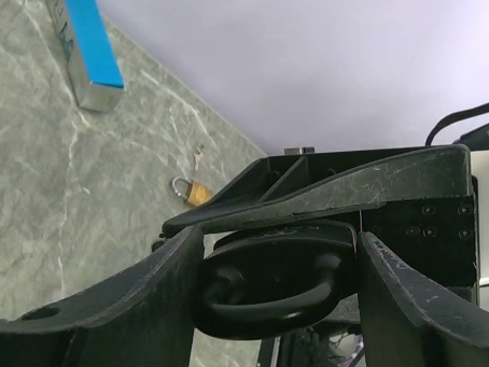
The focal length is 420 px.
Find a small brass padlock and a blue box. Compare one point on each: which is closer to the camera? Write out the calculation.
Small brass padlock: pixel (190, 188), depth: about 57.0 cm
Blue box: pixel (81, 31), depth: about 48.2 cm
Compare the depths: 48.2 < 57.0
Closer to the camera: blue box
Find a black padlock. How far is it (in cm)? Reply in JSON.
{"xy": [273, 279], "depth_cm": 13.5}
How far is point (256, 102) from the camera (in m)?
0.719
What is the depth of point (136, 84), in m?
0.581
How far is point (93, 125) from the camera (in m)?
0.501
